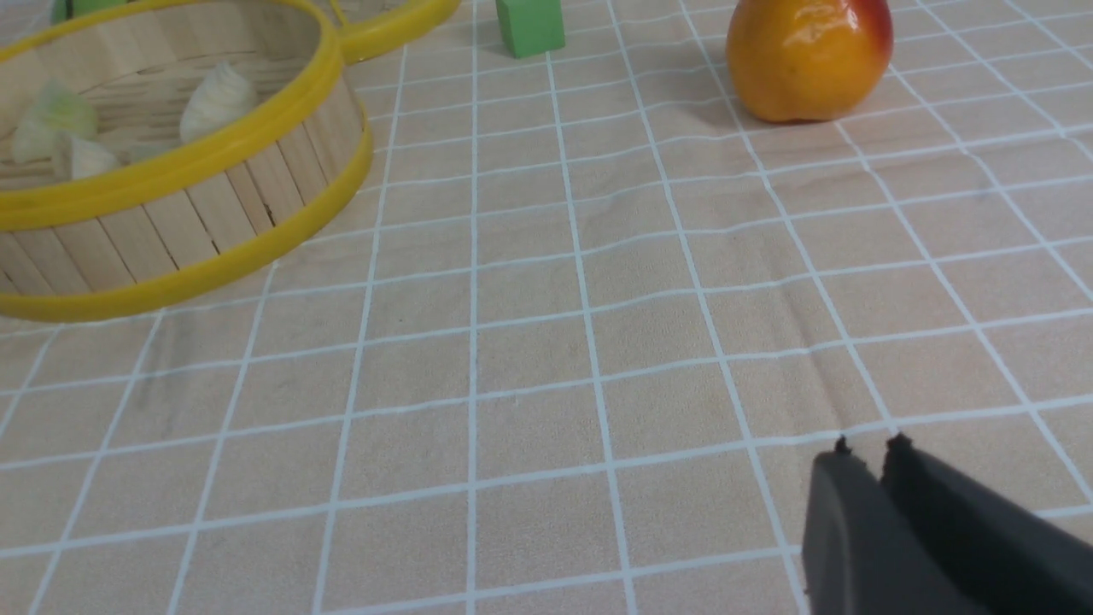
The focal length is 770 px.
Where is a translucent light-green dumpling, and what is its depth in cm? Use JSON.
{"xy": [58, 112], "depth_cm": 42.5}
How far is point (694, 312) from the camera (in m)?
0.317
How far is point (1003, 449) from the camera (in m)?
0.253
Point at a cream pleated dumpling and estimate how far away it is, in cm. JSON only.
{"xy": [225, 95], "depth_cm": 41.4}
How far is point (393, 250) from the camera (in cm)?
37.5
